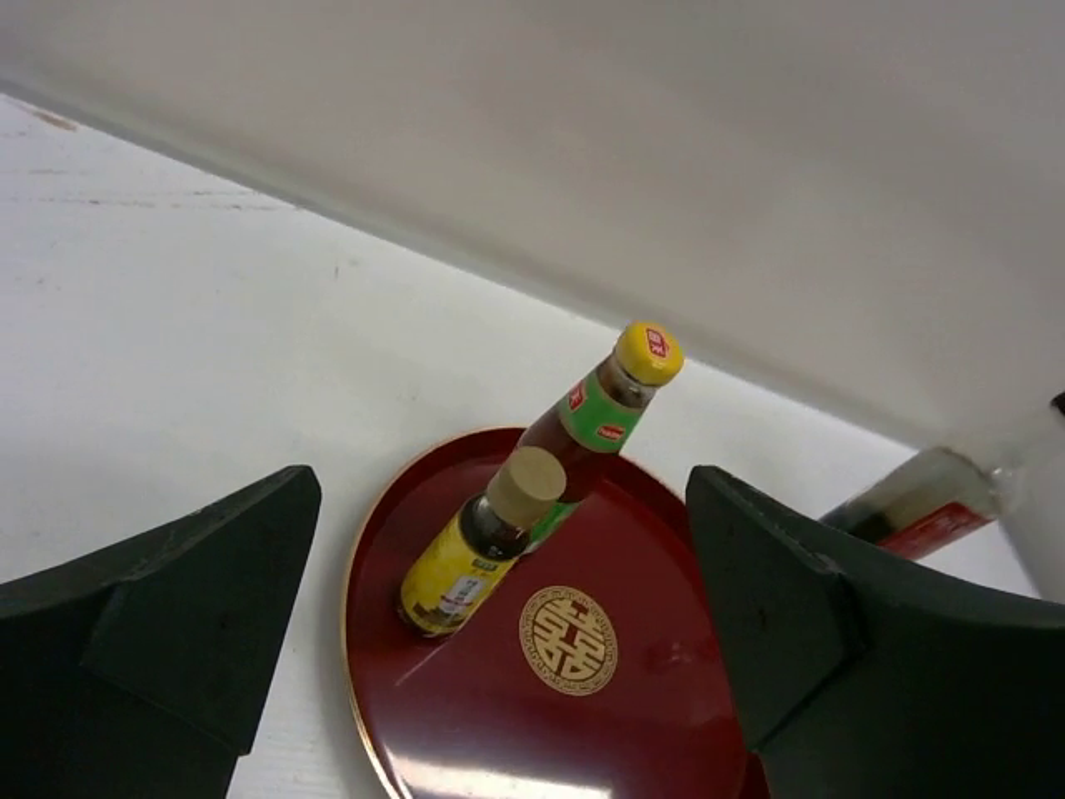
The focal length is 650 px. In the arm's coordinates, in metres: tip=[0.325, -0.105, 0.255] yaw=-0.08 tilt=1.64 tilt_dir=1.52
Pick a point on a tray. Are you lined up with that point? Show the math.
Tray: at (486, 714)
Where the gripper would land if lowered vertically: (276, 763)
Offset right in the picture ≈ 0.105 m
Offset up in the picture ≈ 0.037 m
Picture right, in the arm's axes = (cos(yaw), sin(yaw)) = (cos(-0.08), sin(-0.08)) = (0.997, -0.080)
Picture up, in the arm's axes = (-sin(yaw), cos(yaw)) = (0.080, 0.997)
Move = offset right * picture right + offset up * picture up = 0.105 * (0.997, -0.080) + 0.037 * (0.080, 0.997) = (0.108, 0.028) m
Target = tip + move = (0.325, -0.105) + (0.108, 0.028) = (0.433, -0.077) m
Length of the move = sqrt(0.108^2 + 0.028^2) = 0.112 m
Lined up (within 0.02 m)? 0.112 >= 0.02, so no
